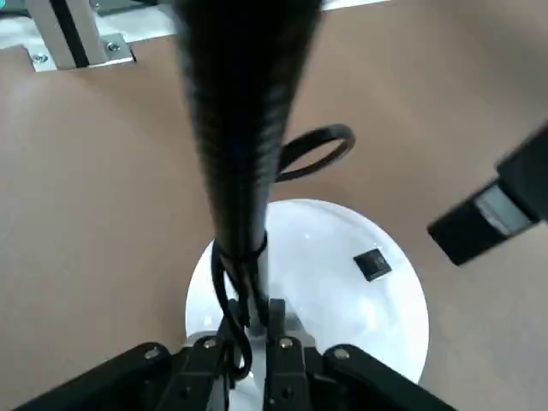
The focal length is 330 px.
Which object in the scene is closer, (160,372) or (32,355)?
(160,372)

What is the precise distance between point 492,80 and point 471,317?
11.36 inches

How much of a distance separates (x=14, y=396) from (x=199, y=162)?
0.172 m

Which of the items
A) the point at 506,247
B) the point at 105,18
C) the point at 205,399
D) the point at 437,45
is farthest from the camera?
the point at 437,45

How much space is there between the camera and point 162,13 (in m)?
0.338

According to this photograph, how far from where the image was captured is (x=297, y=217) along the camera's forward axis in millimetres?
213

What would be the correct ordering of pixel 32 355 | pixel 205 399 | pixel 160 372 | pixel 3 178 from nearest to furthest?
pixel 205 399
pixel 160 372
pixel 32 355
pixel 3 178

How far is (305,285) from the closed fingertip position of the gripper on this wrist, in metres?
0.044

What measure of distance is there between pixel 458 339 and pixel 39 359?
0.801ft

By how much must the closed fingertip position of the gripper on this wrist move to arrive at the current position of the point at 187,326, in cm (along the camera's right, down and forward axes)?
(-3.9, 1.2, 2.3)

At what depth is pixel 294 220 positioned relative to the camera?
21.1 centimetres

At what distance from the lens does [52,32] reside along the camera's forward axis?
249 mm

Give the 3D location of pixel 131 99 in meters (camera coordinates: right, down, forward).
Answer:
(-0.120, -0.092, 0.274)

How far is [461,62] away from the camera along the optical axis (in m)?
0.381

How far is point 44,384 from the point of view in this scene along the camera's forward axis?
16.7cm

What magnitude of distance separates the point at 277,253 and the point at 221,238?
13.2 centimetres

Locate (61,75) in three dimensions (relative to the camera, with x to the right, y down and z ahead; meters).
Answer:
(-0.179, -0.112, 0.275)

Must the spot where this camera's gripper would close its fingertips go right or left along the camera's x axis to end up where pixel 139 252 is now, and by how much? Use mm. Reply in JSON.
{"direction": "left", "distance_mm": 78}

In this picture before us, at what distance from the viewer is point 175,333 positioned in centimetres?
18.8

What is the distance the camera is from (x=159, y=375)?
0.323ft

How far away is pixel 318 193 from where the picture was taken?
25.5cm

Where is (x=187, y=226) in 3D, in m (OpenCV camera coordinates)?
(-0.060, 0.011, 0.224)

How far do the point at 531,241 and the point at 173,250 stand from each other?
10.72 inches

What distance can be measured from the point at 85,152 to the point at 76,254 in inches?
3.20

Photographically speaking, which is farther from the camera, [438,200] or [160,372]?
[438,200]

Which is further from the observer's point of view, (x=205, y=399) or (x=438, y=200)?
(x=438, y=200)

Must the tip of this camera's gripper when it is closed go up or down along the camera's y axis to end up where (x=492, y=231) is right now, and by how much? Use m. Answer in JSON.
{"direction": "up", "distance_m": 0.043}
